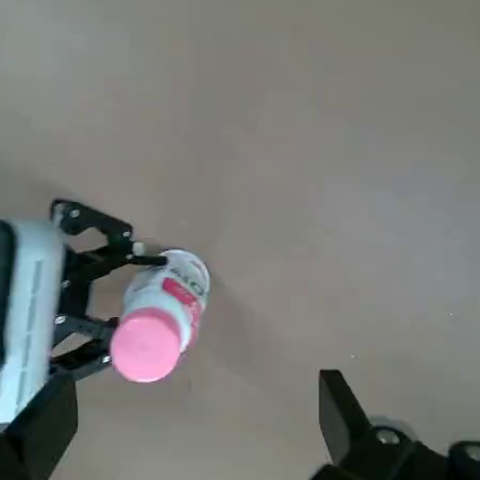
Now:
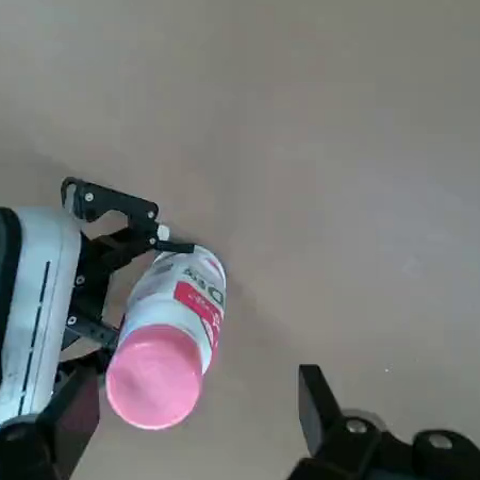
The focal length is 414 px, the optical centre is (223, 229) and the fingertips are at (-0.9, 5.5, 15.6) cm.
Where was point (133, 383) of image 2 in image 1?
[131, 347]
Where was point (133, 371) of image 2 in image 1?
[131, 338]
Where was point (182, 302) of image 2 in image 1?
[168, 292]
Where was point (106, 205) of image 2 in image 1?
[88, 223]
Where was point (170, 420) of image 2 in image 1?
[159, 374]
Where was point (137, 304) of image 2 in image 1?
[133, 294]
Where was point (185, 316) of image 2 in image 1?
[171, 302]
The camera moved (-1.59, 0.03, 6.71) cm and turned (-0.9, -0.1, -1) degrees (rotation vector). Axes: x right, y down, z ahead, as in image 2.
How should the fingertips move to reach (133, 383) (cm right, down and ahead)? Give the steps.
Match in image 1: (131, 347)
Lens distortion: small
With the camera's turn undone = (131, 347) rotated by (0.9, 0.1, 1) degrees = (130, 338)
Disparity in y = 338 - 383 = -45 px
Pixels from centre = 338 - 229 = 109 px
Depth = (focal length · move down - pixels from centre · move ahead) / disparity = (414 · 0.03 - 109 · 6.71) / (-45) = (12.42 - 731.39) / (-45) = -718.97 / (-45) = 16.0 cm
Right of the camera = (x - centre x) · depth / focal length = (133 - 223) · 16.0 / 414 = -3.5 cm
Down from the camera = (y - centre y) · depth / focal length = (383 - 229) · 16.0 / 414 = 6.0 cm
Offset = (right, down, depth) - fingertips = (-3.5, 6.0, 16.0) - (-0.9, 5.5, 15.6) = (-2.6, 0.5, 0.4) cm
Would the fingertips close on that exact spot? maybe
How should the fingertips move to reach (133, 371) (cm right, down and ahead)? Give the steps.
Match in image 1: (131, 338)
Lens distortion: small
With the camera's turn undone = (131, 338) rotated by (0.9, 0.1, 1) degrees = (130, 329)
Disparity in y = 329 - 371 = -42 px
Pixels from centre = 329 - 229 = 100 px
Depth = (focal length · move down - pixels from centre · move ahead) / disparity = (414 · 0.03 - 100 · 6.71) / (-42) = (12.42 - 671) / (-42) = -658.58 / (-42) = 15.7 cm
Right of the camera = (x - centre x) · depth / focal length = (133 - 223) · 15.7 / 414 = -3.4 cm
Down from the camera = (y - centre y) · depth / focal length = (371 - 229) · 15.7 / 414 = 5.4 cm
Offset = (right, down, depth) - fingertips = (-3.4, 5.4, 15.7) - (-0.9, 5.5, 15.6) = (-2.5, -0.1, 0.1) cm
Would the fingertips close on that exact spot? maybe
